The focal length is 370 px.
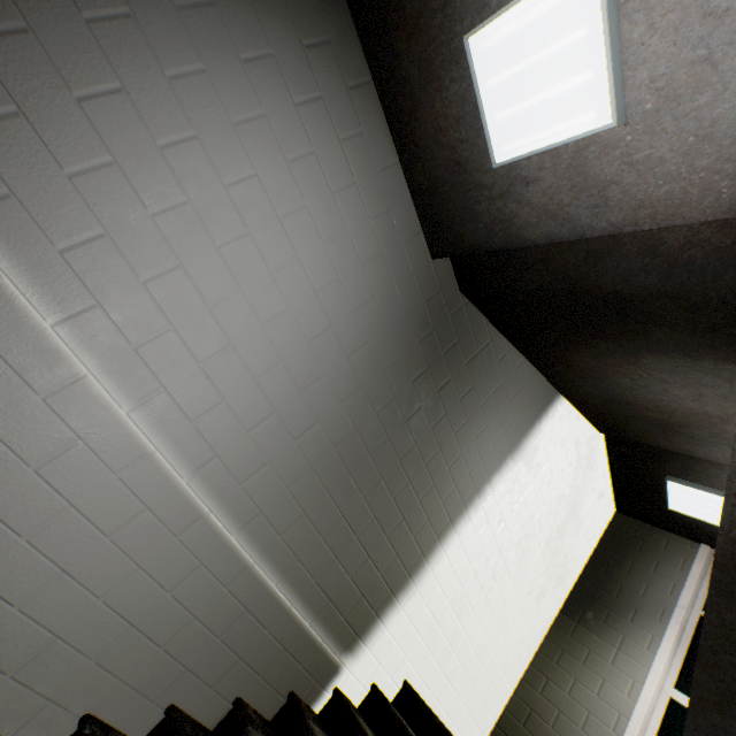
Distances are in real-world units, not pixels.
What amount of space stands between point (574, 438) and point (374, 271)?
314 cm

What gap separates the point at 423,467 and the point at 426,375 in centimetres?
65

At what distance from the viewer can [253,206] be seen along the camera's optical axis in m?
1.66

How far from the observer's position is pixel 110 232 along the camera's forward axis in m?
1.36

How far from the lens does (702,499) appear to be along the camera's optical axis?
3.89 meters

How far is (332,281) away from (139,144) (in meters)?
0.96

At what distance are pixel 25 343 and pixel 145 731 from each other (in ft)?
5.89

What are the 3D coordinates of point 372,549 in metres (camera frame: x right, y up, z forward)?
(0.03, -1.17, 2.37)

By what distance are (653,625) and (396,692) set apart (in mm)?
3025

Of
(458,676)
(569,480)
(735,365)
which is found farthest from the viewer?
(569,480)

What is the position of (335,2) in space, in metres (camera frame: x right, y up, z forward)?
(-0.16, 1.74, 1.76)

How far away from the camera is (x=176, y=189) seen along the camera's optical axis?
147 centimetres

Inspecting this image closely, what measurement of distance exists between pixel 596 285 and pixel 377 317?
3.75 feet

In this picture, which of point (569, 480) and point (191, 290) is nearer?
point (191, 290)

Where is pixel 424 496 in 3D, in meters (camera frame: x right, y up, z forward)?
(0.40, -0.91, 2.61)

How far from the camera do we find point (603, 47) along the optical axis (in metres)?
1.20

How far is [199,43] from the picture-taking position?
4.76ft

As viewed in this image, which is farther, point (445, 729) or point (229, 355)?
point (445, 729)

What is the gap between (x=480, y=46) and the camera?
4.76ft

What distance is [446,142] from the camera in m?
1.83

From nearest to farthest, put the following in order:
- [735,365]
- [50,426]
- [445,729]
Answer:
[50,426], [735,365], [445,729]

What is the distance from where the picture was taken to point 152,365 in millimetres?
1500

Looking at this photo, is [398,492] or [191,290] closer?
[191,290]
